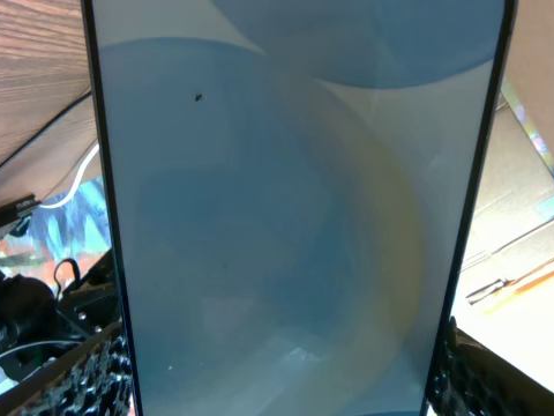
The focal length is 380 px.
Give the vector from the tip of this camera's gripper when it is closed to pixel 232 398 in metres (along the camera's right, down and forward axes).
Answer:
(-0.013, 0.012, -0.004)

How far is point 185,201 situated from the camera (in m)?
0.075

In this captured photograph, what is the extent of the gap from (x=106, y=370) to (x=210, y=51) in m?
0.067

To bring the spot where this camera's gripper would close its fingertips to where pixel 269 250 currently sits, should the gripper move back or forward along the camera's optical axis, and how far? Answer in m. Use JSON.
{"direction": "back", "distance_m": 0.017}

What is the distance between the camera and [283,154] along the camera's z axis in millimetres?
72

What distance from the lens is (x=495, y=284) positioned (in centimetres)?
96.9

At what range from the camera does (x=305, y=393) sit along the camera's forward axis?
3.57 inches

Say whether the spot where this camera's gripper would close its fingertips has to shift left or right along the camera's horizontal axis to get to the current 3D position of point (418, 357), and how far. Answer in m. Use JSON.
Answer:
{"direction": "right", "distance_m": 0.031}

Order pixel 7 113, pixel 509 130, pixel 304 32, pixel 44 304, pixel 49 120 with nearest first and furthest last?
pixel 304 32 < pixel 7 113 < pixel 49 120 < pixel 44 304 < pixel 509 130

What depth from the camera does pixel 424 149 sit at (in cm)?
7.1

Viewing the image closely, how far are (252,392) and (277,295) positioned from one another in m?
0.028

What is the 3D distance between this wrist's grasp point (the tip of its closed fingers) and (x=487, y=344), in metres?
1.142

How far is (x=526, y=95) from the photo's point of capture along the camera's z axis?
704 mm

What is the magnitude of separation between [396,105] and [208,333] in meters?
0.062

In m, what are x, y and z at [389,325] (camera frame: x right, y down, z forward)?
(0.025, 0.026, 0.084)

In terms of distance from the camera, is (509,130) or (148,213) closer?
(148,213)

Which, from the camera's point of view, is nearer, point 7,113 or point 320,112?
point 320,112

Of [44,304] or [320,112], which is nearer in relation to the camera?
[320,112]

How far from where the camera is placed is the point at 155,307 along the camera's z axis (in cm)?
8.3

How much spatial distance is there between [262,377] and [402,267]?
0.042m

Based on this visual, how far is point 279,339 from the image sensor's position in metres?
0.085

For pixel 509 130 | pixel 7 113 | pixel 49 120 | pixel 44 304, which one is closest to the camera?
pixel 7 113

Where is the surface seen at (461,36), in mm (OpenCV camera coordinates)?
(32, -30, 64)

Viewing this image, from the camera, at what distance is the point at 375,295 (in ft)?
0.267

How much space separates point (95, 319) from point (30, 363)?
166 mm

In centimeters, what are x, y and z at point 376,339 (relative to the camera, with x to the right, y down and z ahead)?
(2.3, 3.0, 8.5)
